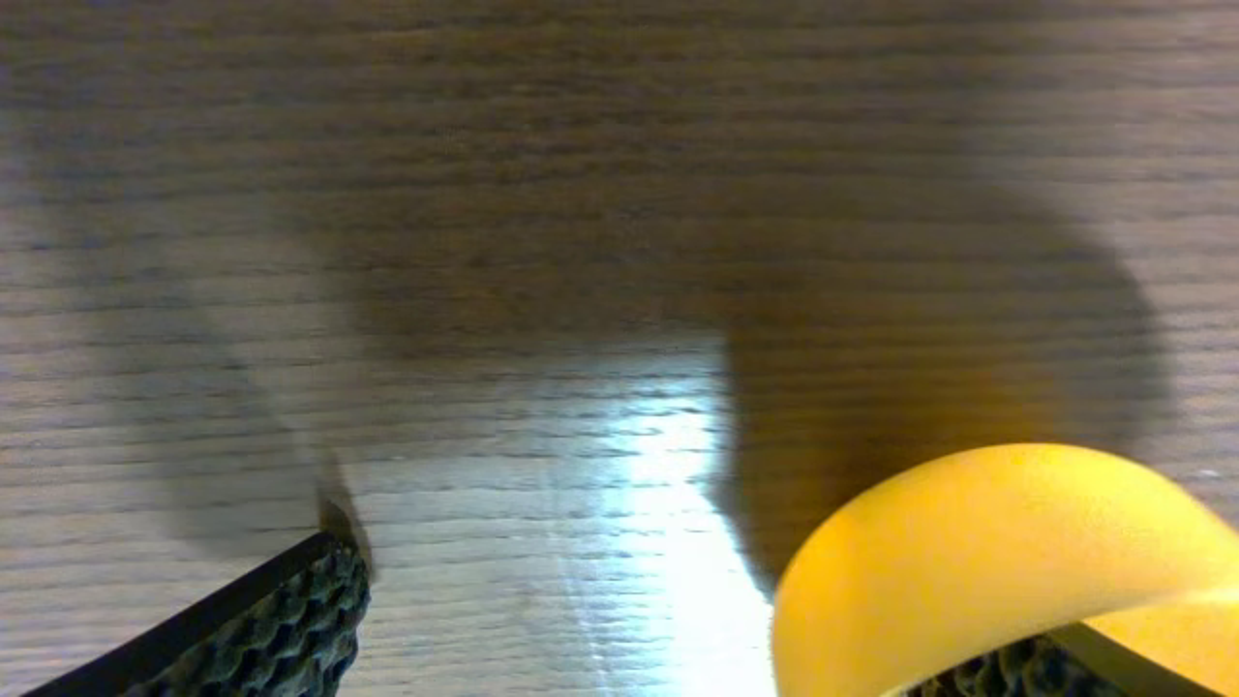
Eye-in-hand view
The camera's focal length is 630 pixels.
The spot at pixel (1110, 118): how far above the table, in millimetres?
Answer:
0 millimeters
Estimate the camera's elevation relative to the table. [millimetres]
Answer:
74 millimeters
